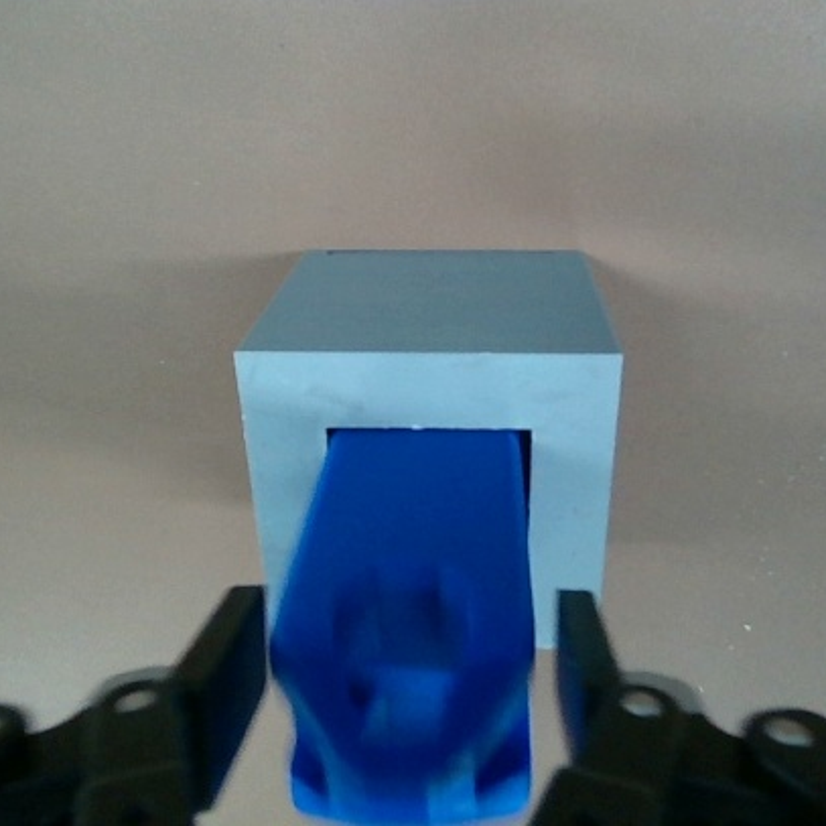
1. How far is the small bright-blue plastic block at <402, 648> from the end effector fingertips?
1 inch.
